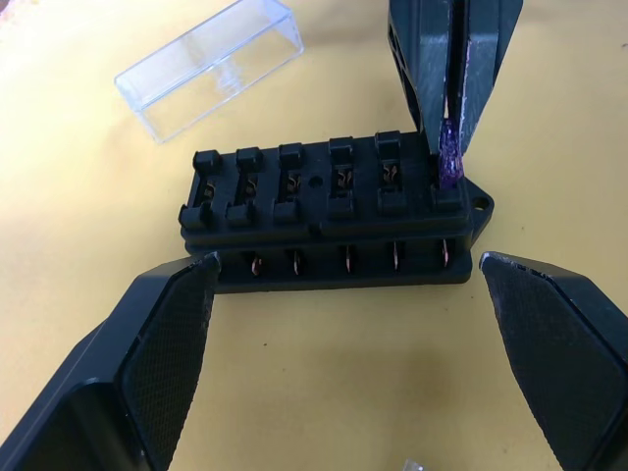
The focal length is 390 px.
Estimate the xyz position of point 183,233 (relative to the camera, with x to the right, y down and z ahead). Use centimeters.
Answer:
(-4.5, 0.0, 13.4)

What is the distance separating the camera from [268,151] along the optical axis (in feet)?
0.473

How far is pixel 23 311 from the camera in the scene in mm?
165

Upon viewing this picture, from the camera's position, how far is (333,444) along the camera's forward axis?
4.40 inches

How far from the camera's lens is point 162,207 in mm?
177

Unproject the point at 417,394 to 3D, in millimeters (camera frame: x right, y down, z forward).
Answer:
(30, 47, 112)

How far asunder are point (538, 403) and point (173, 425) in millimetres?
72

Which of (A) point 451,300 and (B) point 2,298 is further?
(B) point 2,298

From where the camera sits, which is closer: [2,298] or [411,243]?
[411,243]

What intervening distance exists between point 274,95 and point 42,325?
5.81 inches

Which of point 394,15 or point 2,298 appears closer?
point 394,15

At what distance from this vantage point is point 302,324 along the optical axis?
135 millimetres

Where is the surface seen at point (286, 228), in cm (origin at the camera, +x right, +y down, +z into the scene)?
(-0.9, -0.2, 12.5)

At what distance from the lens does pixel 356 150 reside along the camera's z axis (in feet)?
0.435

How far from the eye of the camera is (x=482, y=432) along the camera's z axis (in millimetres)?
102

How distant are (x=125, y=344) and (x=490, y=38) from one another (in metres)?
0.109

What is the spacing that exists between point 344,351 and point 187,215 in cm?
6.9

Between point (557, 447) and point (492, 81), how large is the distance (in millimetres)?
88

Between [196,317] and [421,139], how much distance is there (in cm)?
8.9

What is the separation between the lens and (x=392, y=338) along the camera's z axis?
0.408ft

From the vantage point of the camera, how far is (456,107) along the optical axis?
0.358 ft
